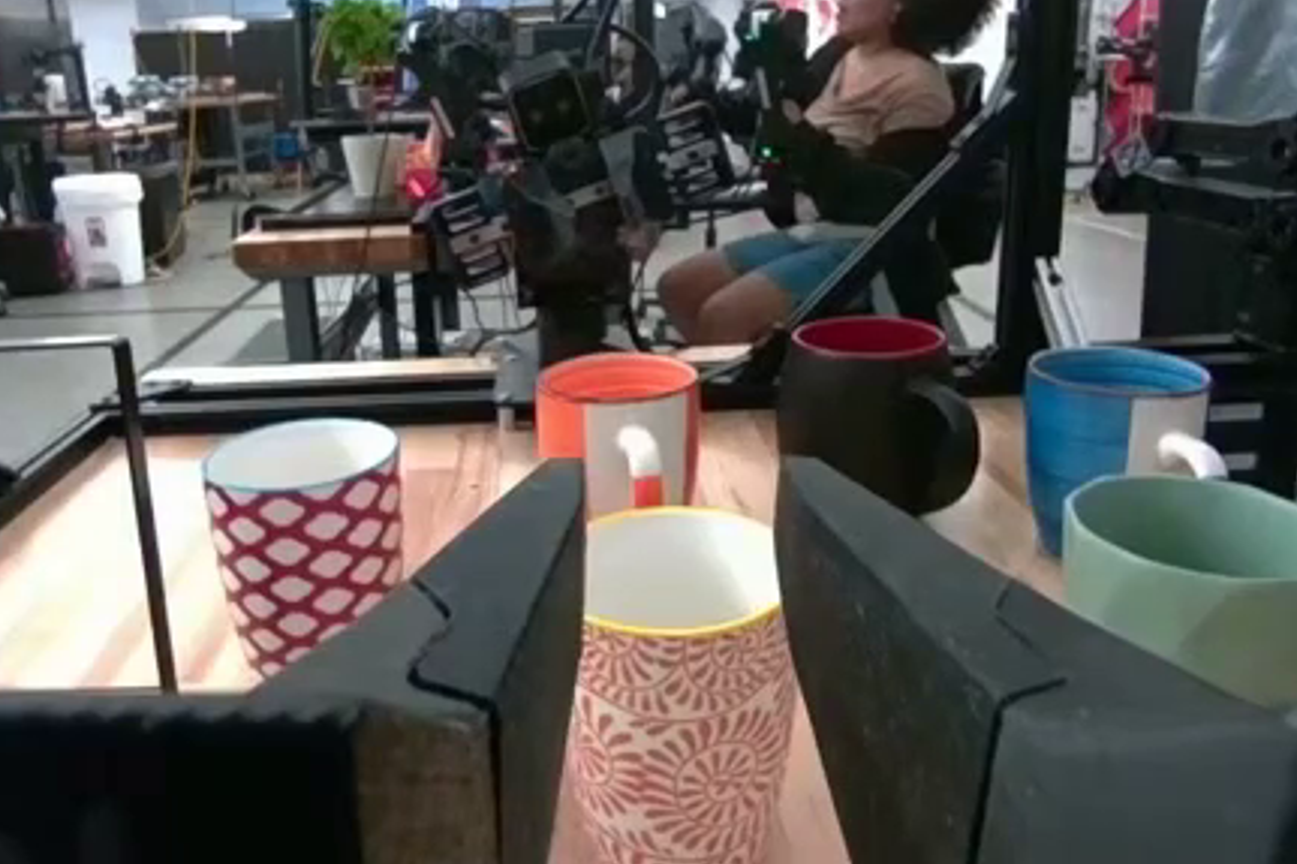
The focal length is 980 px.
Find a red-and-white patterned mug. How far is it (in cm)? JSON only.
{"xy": [287, 519], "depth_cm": 38.7}
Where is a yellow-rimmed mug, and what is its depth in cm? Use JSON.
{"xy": [681, 705], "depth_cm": 27.3}
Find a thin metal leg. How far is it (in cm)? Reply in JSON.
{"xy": [160, 627], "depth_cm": 35.0}
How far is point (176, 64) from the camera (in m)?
4.981
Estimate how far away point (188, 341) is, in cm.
373.2
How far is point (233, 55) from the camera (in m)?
4.978
